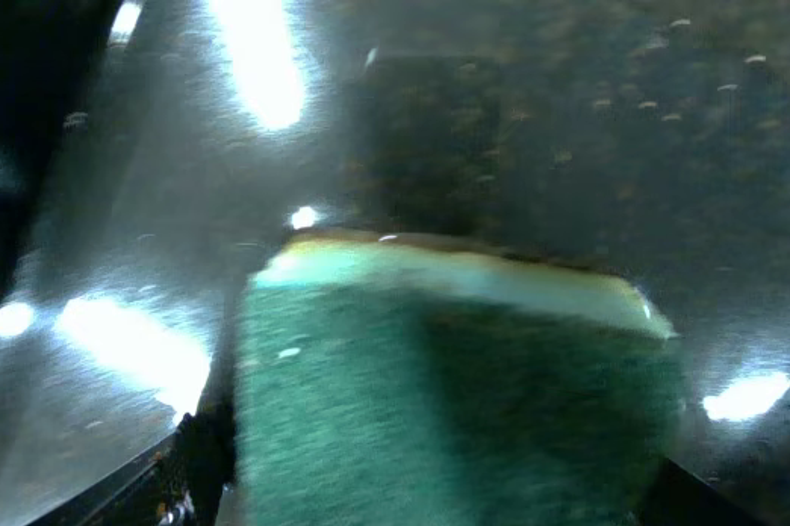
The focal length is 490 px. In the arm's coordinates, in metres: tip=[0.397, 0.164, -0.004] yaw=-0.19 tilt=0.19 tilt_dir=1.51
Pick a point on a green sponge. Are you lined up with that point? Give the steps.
Green sponge: pixel (471, 413)
Where the gripper would land: (399, 436)
Offset right in the image ≈ 0.011 m
Offset up in the image ≈ 0.022 m
Image right, in the arm's axes = (cos(yaw), sin(yaw)) = (cos(-0.19), sin(-0.19)) = (0.982, -0.189)
Image up, in the arm's axes = (-sin(yaw), cos(yaw)) = (0.189, 0.982)
Move = offset right × image right + offset up × image up = 0.011 × (0.982, -0.189) + 0.022 × (0.189, 0.982) = (0.015, 0.020) m
Target = tip + move = (0.397, 0.164) + (0.015, 0.020) = (0.412, 0.184) m
Length of the move = √(0.015² + 0.020²) = 0.025 m
Lined up (within 0.02 m)? 0.025 ≥ 0.02, so no
